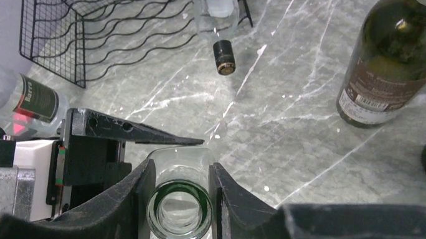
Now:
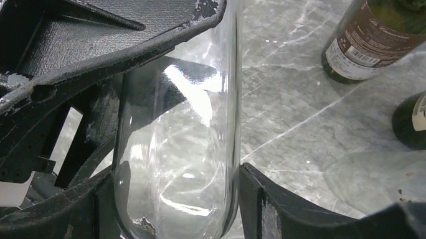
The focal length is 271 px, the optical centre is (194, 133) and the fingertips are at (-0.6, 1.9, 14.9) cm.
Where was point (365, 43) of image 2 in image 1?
[369, 92]
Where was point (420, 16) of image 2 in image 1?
[411, 65]
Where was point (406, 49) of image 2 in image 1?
[409, 93]
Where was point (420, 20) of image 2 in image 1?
[413, 68]
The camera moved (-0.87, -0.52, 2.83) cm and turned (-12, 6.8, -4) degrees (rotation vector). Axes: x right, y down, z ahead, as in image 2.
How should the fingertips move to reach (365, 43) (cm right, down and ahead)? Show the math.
Match in image 1: (369, 92)
Lens distortion: small
Corrected for the turn = (369, 92) rotated by (12, -6.8, 4) degrees = (338, 47)
Shift in x = 338 - 365 = -27 px
Pixels from centre = 338 - 194 = 144 px
Depth = (focal length · move right - pixels from centre · move ahead) / shift = (271 · (-0.87) - 144 · 2.83) / (-27) = (-235.77 - 407.52) / (-27) = -643.29 / (-27) = 23.8 cm
Right of the camera ≈ 15.2 cm
Down from the camera ≈ -8.0 cm
Offset = (right, down, depth) - fingertips = (15.2, -8.0, 23.8) - (-0.6, 1.9, 14.9) = (15.8, -9.9, 8.9) cm
Between the fingers? no
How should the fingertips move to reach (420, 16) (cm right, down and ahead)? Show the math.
Match in image 1: (411, 65)
Lens distortion: small
Corrected for the turn = (411, 65) rotated by (12, -6.8, 4) degrees = (381, 24)
Shift in x = 381 - 420 = -39 px
Pixels from centre = 381 - 194 = 187 px
Depth = (focal length · move right - pixels from centre · move ahead) / shift = (271 · (-0.87) - 187 · 2.83) / (-39) = (-235.77 - 529.21) / (-39) = -764.98 / (-39) = 19.6 cm
Right of the camera ≈ 16.6 cm
Down from the camera ≈ -8.6 cm
Offset = (right, down, depth) - fingertips = (16.6, -8.6, 19.6) - (-0.6, 1.9, 14.9) = (17.2, -10.5, 4.7) cm
Between the fingers? no
